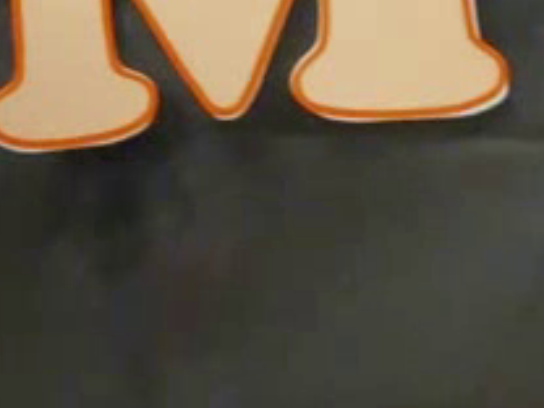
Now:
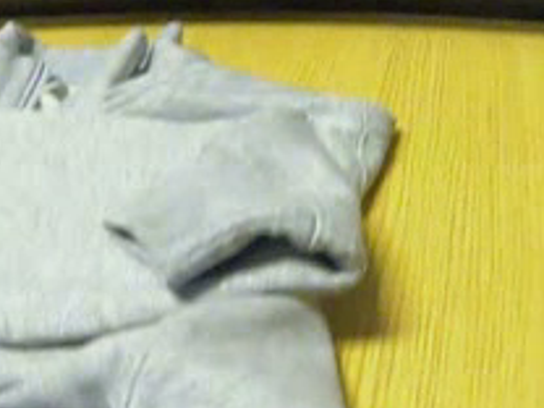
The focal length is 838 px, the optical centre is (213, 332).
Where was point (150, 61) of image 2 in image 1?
out of view
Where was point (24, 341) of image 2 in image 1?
out of view
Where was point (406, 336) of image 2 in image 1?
out of view
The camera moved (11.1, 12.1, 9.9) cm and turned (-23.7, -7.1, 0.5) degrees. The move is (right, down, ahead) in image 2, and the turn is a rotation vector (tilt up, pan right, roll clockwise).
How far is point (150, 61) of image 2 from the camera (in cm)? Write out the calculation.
Same point in image 1: out of view, so can't triangulate
Estimated depth ~ 46.1 cm
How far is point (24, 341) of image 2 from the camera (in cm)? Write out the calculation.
Same point in image 1: out of view, so can't triangulate
Estimated depth ~ 27.5 cm
